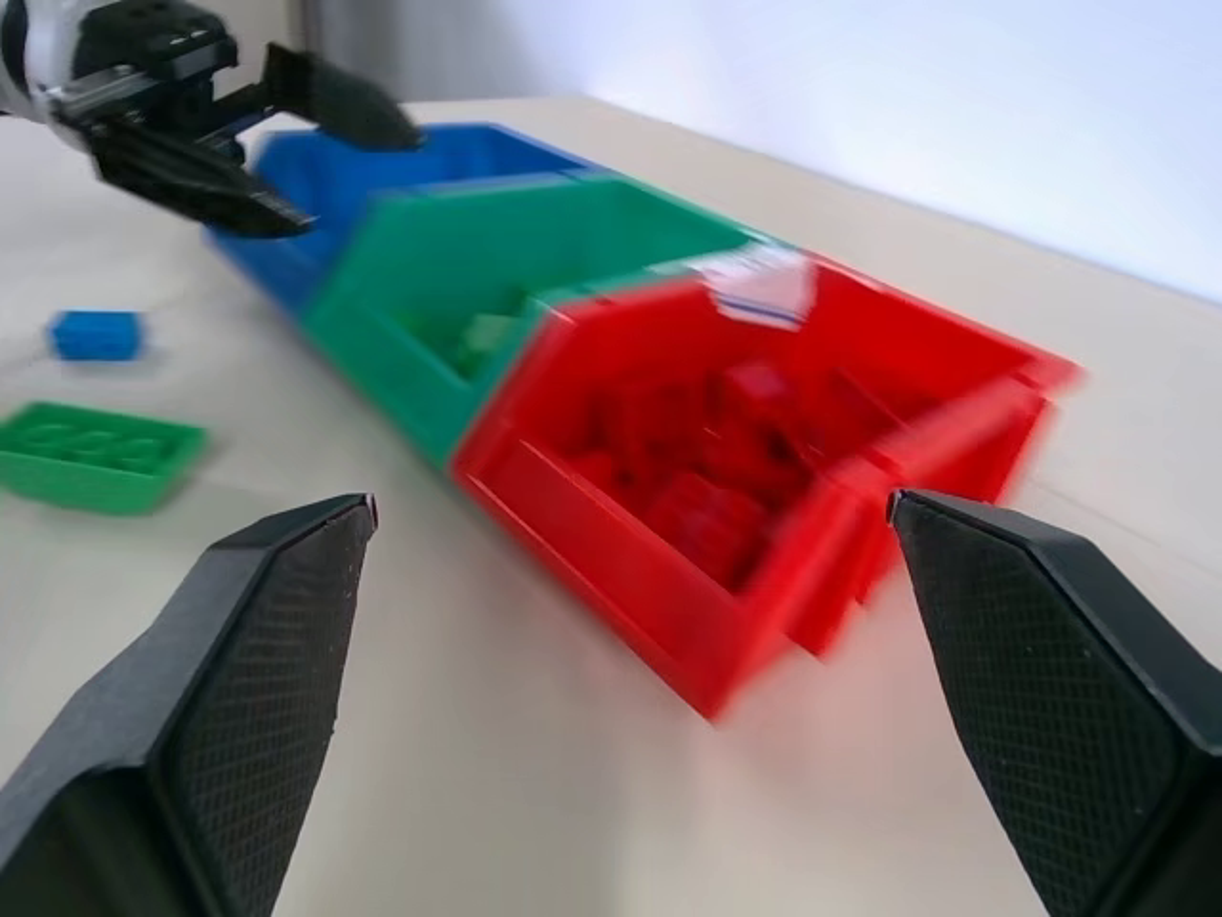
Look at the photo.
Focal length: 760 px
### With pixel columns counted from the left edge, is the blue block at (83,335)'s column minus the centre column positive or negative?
negative

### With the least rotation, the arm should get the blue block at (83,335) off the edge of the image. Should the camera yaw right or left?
right

